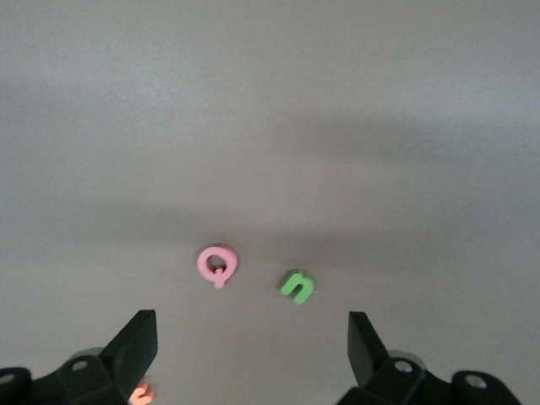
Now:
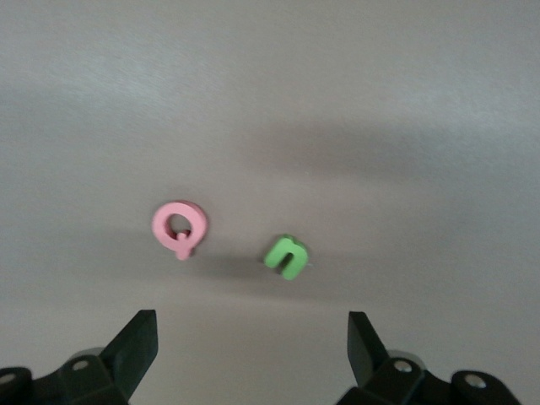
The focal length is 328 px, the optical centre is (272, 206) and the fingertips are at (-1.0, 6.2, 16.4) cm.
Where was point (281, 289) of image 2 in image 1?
[292, 312]
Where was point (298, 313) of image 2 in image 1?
[306, 329]
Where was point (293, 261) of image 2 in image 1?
[302, 290]
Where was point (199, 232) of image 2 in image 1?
[232, 267]
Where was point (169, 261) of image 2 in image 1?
[208, 288]
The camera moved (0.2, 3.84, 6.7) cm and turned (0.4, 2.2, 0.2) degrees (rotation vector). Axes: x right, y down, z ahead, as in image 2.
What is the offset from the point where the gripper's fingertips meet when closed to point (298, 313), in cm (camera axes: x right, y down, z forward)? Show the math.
Same point in image 1: (306, 329)
Lens distortion: small
Without the rotation = (306, 329) rotated by (-0.4, -2.2, -0.2) degrees = (294, 331)
Disparity in y = 331 - 313 = 18 px
Pixels from centre = 331 - 206 = 125 px
Depth = (focal length * move down - pixels from centre * move ahead) / disparity = (328 * 3.84 - 125 * 6.7) / 18 = (1259.52 - 837.5) / 18 = 422.02 / 18 = 23.4 cm
Right of the camera = (x - centre x) * depth / focal length = (298 - 272) * 23.4 / 328 = 1.9 cm
Down from the camera = (y - centre y) * depth / focal length = (313 - 206) * 23.4 / 328 = 7.6 cm
Offset = (right, down, depth) - fingertips = (1.9, 7.6, 23.4) - (-1.0, 6.2, 16.4) = (2.9, 1.4, 7.0) cm
If I closed now, would that point be between the fingertips? no
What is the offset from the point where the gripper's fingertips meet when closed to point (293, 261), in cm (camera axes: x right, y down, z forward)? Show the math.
Same point in image 1: (302, 290)
Lens distortion: small
Without the rotation = (302, 290) rotated by (-0.4, -2.2, -0.2) degrees = (290, 292)
Disparity in y = 292 - 261 = 31 px
Pixels from centre = 292 - 206 = 86 px
Depth = (focal length * move down - pixels from centre * move ahead) / disparity = (328 * 3.84 - 86 * 6.7) / 31 = (1259.52 - 576.2) / 31 = 683.32 / 31 = 22.0 cm
Right of the camera = (x - centre x) * depth / focal length = (293 - 272) * 22.0 / 328 = 1.4 cm
Down from the camera = (y - centre y) * depth / focal length = (261 - 206) * 22.0 / 328 = 3.7 cm
Offset = (right, down, depth) - fingertips = (1.4, 3.7, 22.0) - (-1.0, 6.2, 16.4) = (2.4, -2.5, 5.6) cm
If I closed now, would that point be between the fingertips? no
